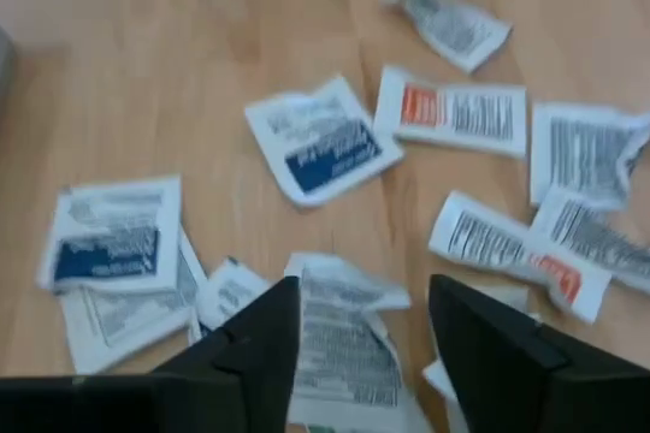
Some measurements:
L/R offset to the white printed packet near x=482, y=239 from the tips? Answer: 1.9 in right.
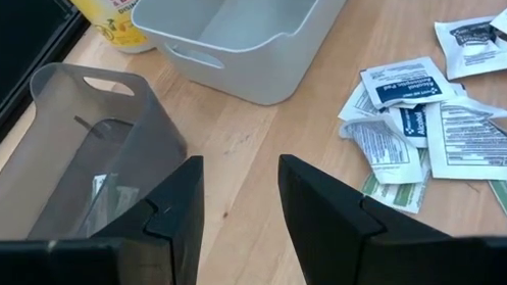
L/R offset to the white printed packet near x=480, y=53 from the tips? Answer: 6.9 in right.
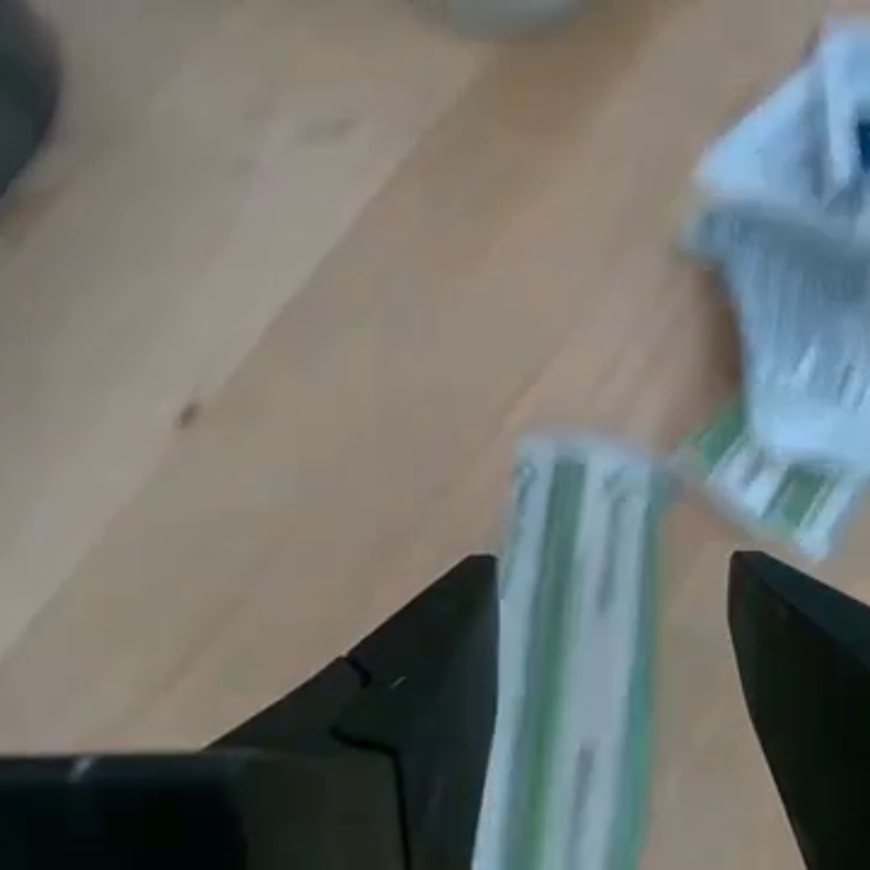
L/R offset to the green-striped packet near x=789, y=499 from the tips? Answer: 1.5 in right.
